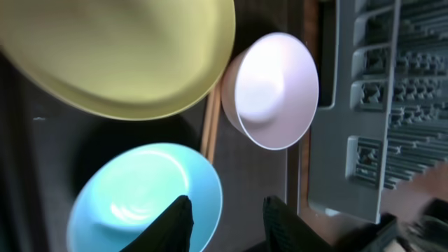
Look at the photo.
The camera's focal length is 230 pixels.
left/right shift for the yellow plate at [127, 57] = 0.085 m to the left.
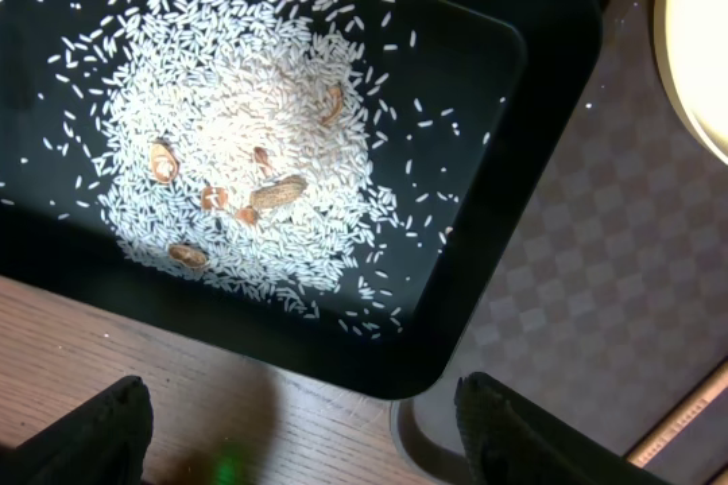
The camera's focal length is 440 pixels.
left/right shift for the black tray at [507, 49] = 0.094 m to the right.
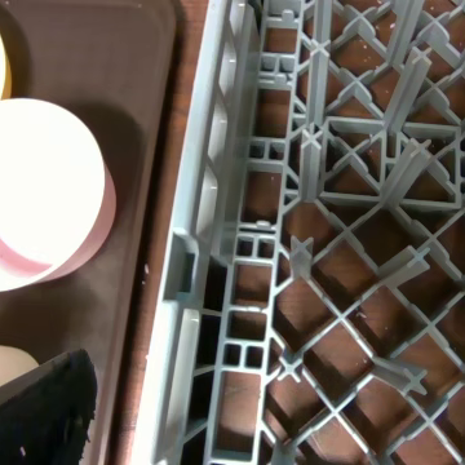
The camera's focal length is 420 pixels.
left/right shift for the dark brown serving tray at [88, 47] = 0.160 m to the left.
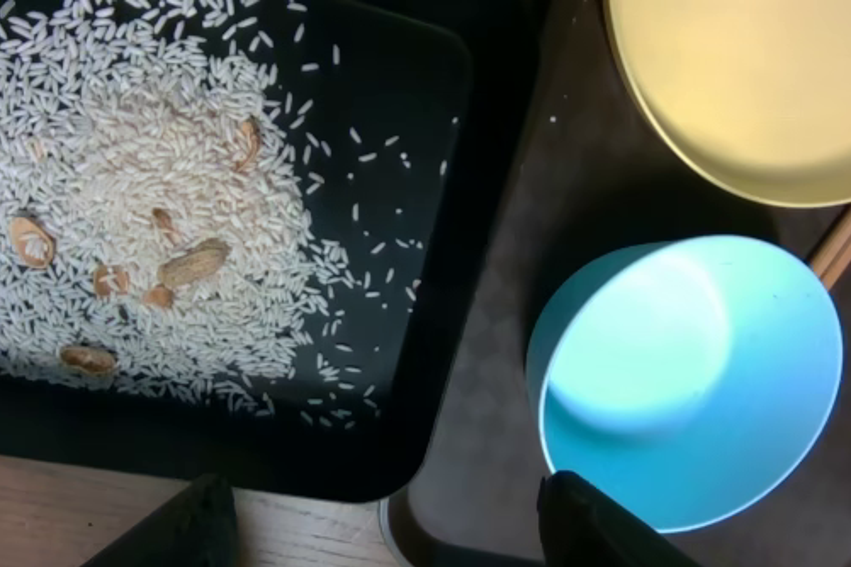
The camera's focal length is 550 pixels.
left/right shift for the yellow plate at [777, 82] = 0.160 m to the right.
